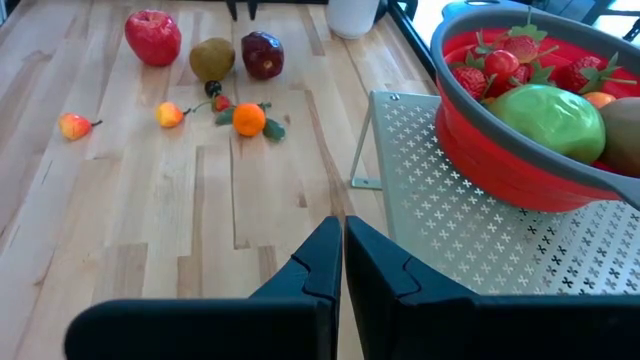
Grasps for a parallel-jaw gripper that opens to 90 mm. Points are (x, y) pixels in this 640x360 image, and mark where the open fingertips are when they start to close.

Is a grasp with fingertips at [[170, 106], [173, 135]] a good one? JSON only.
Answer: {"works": true}

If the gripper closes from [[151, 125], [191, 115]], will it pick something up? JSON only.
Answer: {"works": true}

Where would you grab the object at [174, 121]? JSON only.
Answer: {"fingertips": [[150, 124], [192, 114]]}

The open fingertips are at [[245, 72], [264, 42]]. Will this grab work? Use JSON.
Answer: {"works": true}

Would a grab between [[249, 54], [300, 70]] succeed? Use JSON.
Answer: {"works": false, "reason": "finger_hits_object"}

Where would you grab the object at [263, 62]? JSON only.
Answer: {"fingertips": [[236, 57], [288, 55]]}

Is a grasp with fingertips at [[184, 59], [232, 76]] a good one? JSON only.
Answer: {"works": true}

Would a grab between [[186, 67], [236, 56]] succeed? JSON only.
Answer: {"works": true}

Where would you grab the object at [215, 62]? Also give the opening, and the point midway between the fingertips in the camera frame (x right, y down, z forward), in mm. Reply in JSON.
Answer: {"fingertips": [[185, 57], [233, 76]], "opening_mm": 88, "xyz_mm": [-165, -172, 496]}

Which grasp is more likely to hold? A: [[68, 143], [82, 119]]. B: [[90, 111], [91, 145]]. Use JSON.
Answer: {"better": "A", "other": "slips"}

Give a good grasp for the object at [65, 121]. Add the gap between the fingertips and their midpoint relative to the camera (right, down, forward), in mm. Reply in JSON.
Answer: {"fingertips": [[50, 130], [97, 134]], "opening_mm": 57, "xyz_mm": [-308, -60, 410]}

